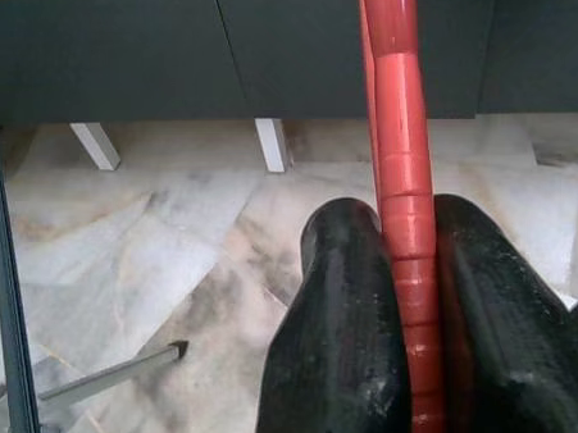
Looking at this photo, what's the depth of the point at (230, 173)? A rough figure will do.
118 centimeters
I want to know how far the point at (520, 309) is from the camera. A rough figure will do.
6 centimeters
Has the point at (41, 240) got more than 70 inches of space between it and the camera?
no
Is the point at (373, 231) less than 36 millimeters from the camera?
no
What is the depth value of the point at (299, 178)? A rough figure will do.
112 centimeters
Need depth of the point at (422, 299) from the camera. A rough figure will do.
8 centimeters
